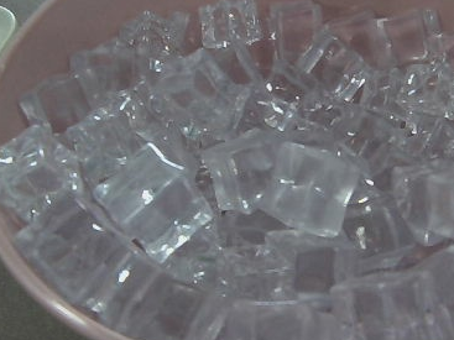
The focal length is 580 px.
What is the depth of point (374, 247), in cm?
17.5
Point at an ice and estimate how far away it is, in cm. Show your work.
Pixel: (313, 183)
Edge pixels: (272, 176), (346, 201)
Apparent span = √((346 - 272)² + (201 - 176)²) = 78 px
Actual span ≈ 2.4 cm
Depth = focal length · actual span / apparent span = 580 · 2.4 / 78 = 17.8 cm
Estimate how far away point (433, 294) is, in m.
0.145
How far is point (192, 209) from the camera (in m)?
0.166
